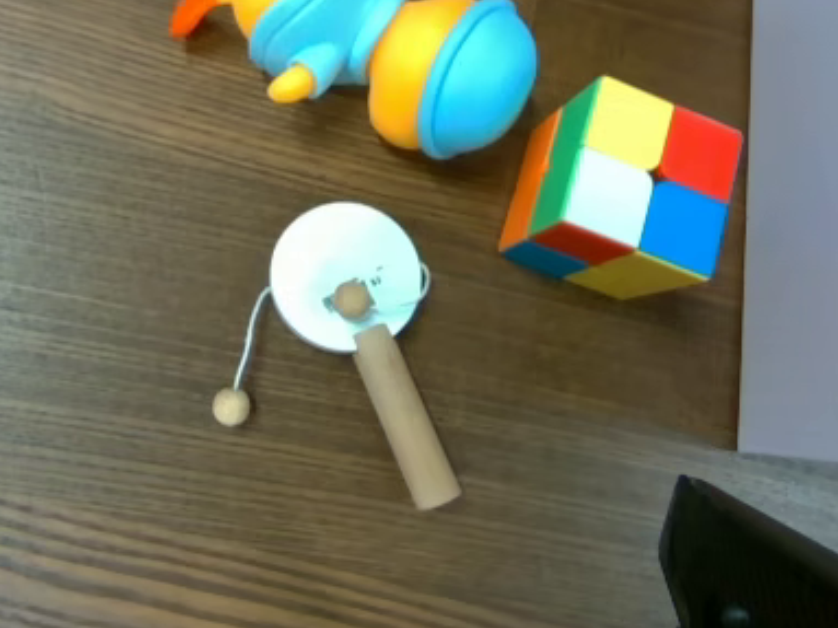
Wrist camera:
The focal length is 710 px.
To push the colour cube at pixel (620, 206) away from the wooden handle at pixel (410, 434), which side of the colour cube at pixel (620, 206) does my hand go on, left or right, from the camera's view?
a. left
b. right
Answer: a
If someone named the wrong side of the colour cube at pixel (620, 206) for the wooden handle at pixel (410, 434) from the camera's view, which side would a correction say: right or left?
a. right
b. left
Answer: b
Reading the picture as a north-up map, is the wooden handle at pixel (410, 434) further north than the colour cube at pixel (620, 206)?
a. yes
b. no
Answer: b
